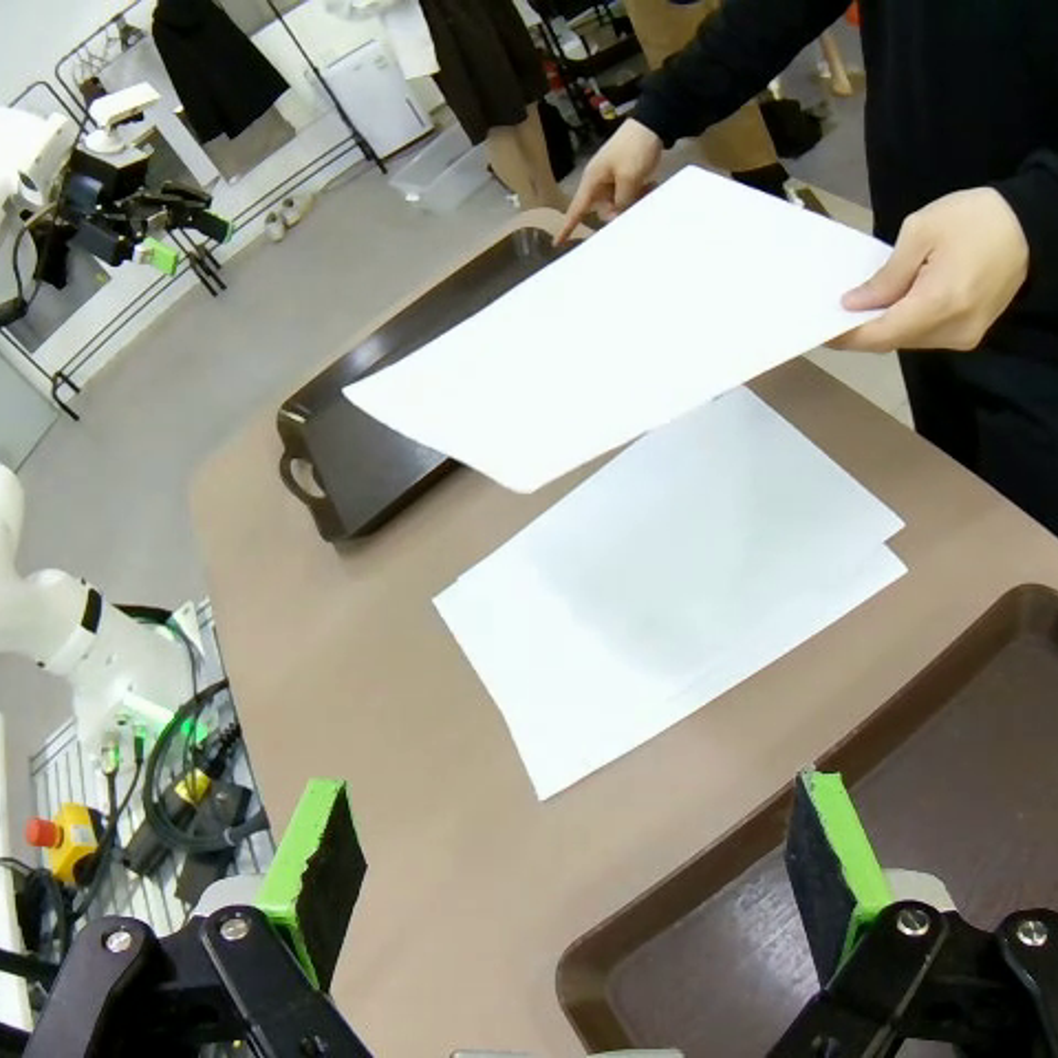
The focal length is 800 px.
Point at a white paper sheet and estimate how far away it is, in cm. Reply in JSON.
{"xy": [724, 541], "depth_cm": 58.6}
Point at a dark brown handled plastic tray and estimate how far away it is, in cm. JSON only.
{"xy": [1012, 776], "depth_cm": 40.3}
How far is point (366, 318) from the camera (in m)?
2.959
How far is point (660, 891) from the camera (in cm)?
43.3
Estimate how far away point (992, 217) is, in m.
0.358
